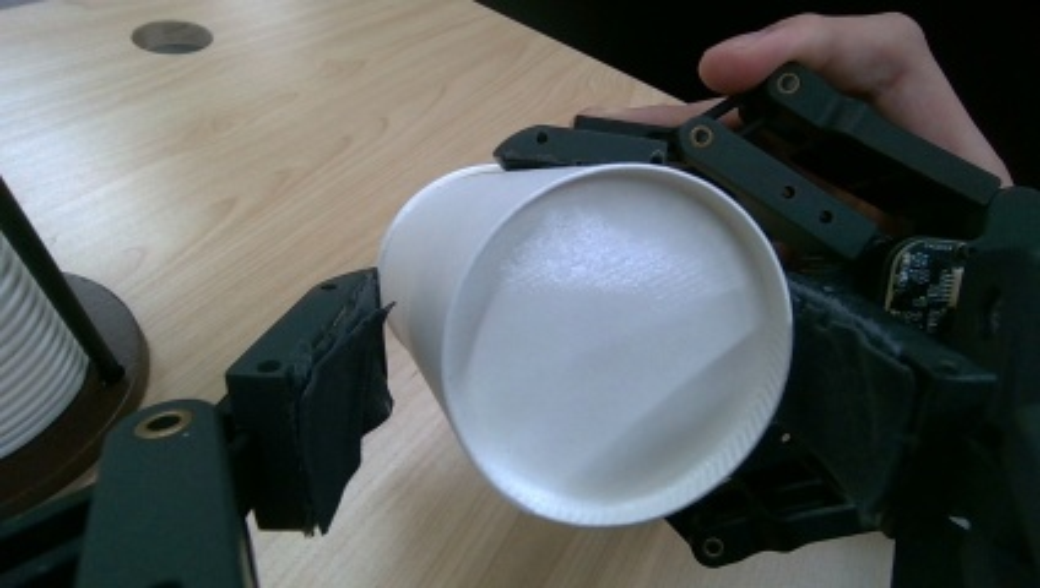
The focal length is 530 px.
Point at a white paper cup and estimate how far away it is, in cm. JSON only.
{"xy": [587, 287], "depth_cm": 7.6}
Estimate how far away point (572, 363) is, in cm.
7.6
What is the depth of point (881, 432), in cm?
6.7
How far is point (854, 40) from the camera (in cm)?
12.2
